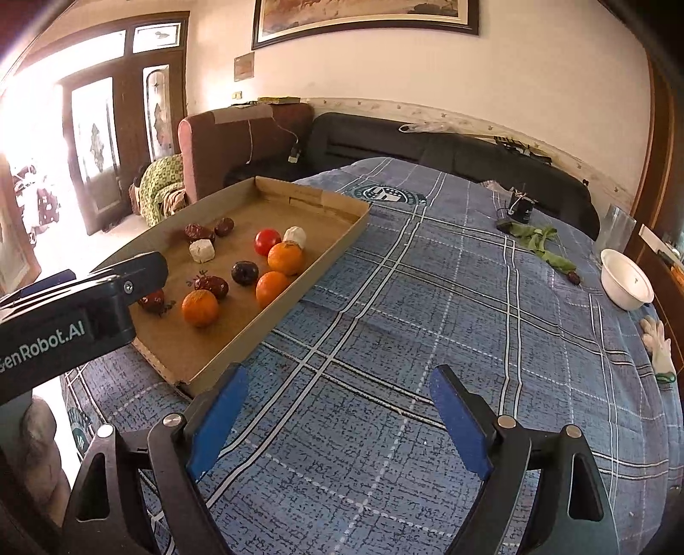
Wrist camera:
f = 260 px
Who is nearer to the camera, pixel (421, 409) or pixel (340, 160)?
pixel (421, 409)
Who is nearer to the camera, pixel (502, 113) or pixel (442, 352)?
pixel (442, 352)
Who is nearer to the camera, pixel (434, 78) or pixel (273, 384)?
pixel (273, 384)
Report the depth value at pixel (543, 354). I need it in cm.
about 20.0cm
